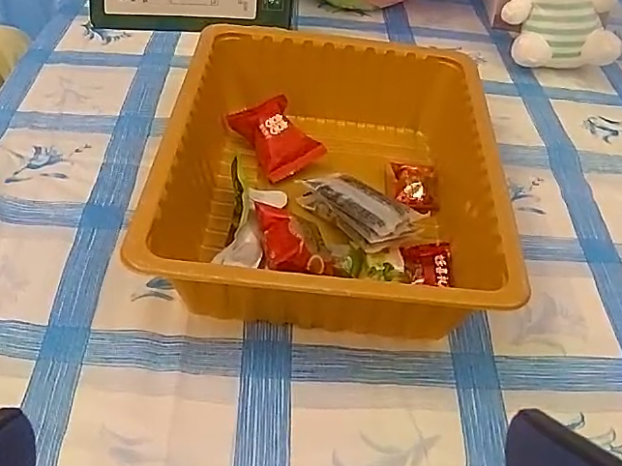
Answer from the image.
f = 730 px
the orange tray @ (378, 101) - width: 8 in
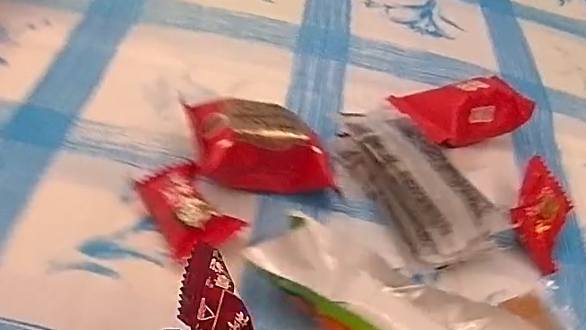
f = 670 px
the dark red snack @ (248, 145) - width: 2 in
